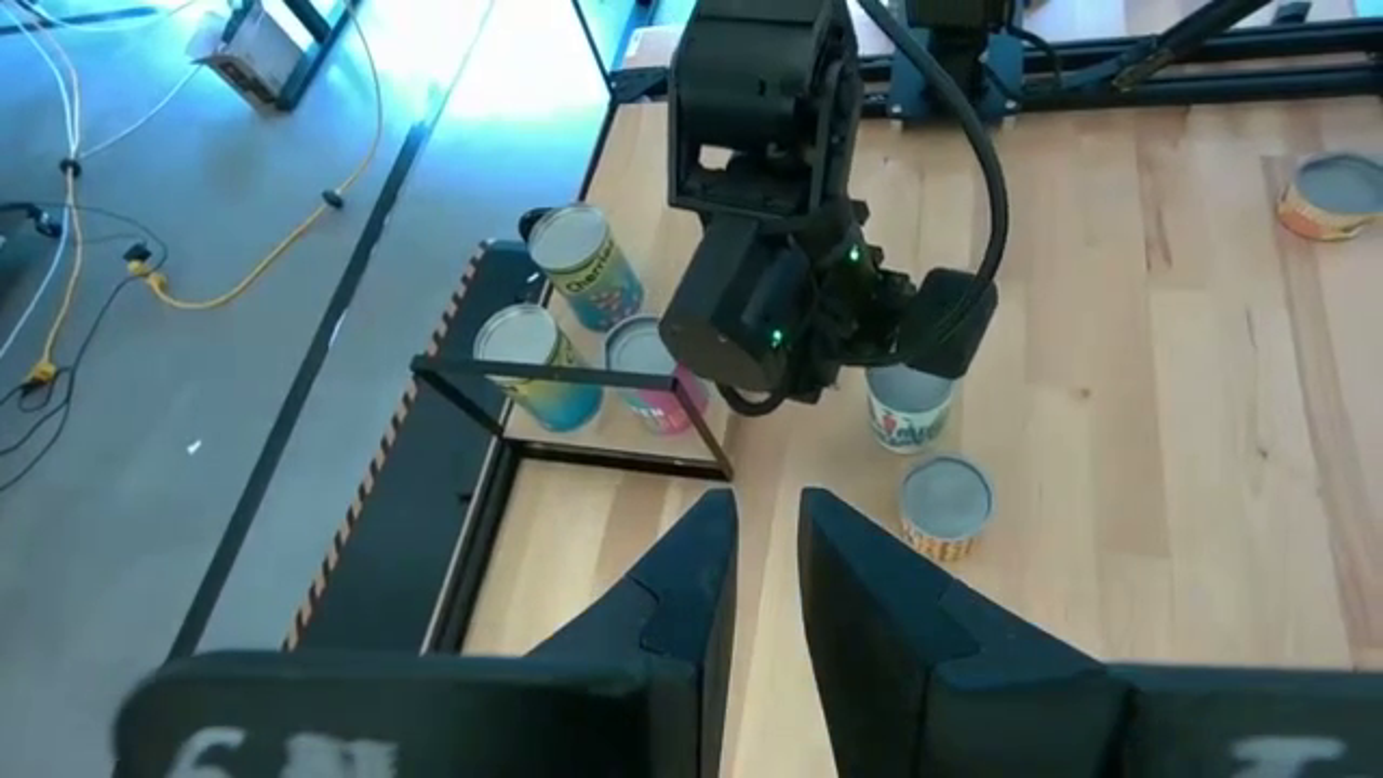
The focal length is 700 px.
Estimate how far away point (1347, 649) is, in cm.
43.9
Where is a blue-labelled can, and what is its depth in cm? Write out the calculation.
Pixel: (573, 249)
Edge pixels: (553, 286), (617, 246)
Size in the image = √((617 - 553)² + (286 - 246)²) = 75 px
Physical size ≈ 6.2 cm
Depth = focal length · physical size / size in the image = 700 · 6.2 / 75 = 57.9 cm
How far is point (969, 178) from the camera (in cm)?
67.2
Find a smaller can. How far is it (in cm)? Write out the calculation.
Pixel: (947, 493)
Edge pixels: (901, 486), (982, 526)
Size in the image = √((982 - 901)² + (526 - 486)²) = 90 px
Physical size ≈ 6.0 cm
Depth = focal length · physical size / size in the image = 700 · 6.0 / 90 = 46.7 cm
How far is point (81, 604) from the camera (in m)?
1.80
